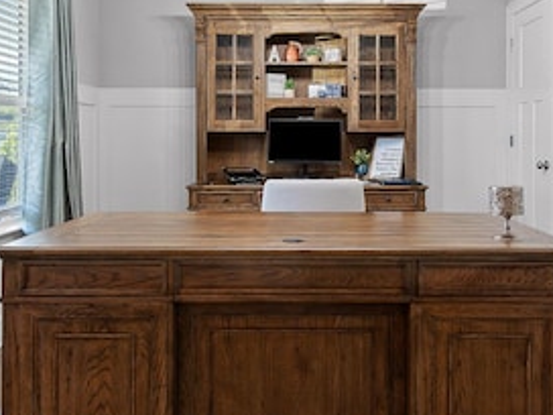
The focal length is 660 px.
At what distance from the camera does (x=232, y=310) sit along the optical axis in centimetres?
214

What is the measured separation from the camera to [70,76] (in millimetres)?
3923

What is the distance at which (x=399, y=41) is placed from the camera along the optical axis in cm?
460

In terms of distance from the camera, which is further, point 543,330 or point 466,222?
point 466,222

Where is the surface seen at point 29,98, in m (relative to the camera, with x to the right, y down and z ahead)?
(-1.37, -0.61, 3.68)

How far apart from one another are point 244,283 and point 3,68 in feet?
7.43

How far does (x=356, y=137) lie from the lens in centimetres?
496

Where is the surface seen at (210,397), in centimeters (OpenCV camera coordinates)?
(-20, 59, 218)

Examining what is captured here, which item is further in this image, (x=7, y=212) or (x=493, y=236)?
(x=7, y=212)

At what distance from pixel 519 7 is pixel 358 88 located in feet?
4.19

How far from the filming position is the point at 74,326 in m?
2.03

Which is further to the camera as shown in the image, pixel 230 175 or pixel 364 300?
pixel 230 175

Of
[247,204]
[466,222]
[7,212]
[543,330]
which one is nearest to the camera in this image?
[543,330]

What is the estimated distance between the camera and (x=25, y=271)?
2.01 m

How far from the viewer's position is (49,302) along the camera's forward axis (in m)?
2.02

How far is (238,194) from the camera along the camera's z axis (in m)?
4.62

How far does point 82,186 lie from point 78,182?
0.34 meters

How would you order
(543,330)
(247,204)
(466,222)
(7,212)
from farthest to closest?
(247,204)
(7,212)
(466,222)
(543,330)

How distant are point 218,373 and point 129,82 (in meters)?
3.32

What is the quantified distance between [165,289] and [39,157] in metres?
1.99

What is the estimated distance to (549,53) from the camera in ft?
13.3

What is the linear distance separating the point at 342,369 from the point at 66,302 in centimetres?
87

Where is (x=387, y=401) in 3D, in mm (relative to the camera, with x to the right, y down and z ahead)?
(351, 601, 2160)
